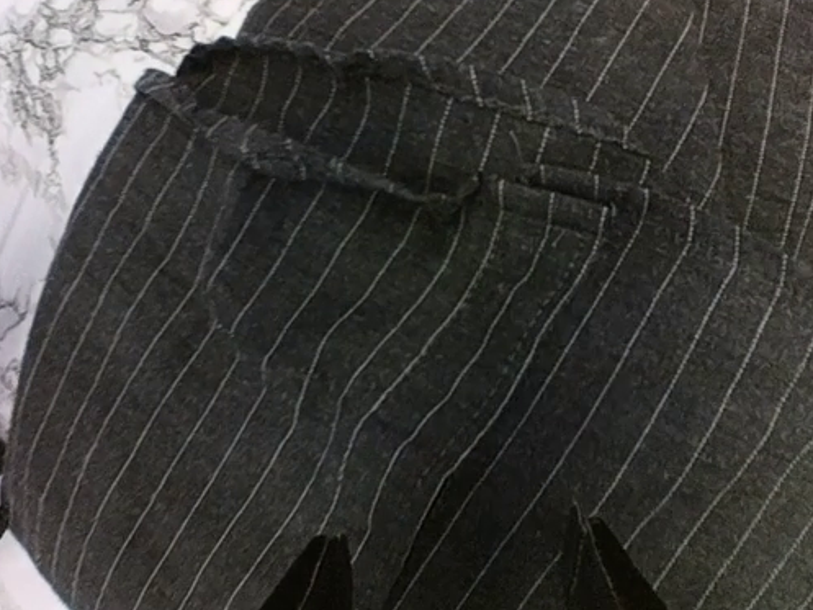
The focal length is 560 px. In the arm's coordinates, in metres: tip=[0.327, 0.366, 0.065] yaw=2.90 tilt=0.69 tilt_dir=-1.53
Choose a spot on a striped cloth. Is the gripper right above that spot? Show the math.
Striped cloth: pixel (545, 210)
Where the gripper would land: (473, 520)
Gap right in the picture ≈ 0.019 m
Gap up in the picture ≈ 0.074 m
Picture right, in the arm's axes = (cos(yaw), sin(yaw)) = (cos(2.90), sin(2.90)) = (-0.971, 0.239)
Picture up, in the arm's axes = (-sin(yaw), cos(yaw)) = (-0.239, -0.971)
Move = gap right · picture right + gap up · picture up = 0.019 · (-0.971, 0.239) + 0.074 · (-0.239, -0.971) = (-0.036, -0.067) m
Target = tip + move = (0.327, 0.366) + (-0.036, -0.067) = (0.291, 0.299) m
Distance to move = √((-0.036)² + (-0.067)²) = 0.076 m
Lined up (within 0.02 m)? 0.076 ≥ 0.02, so no
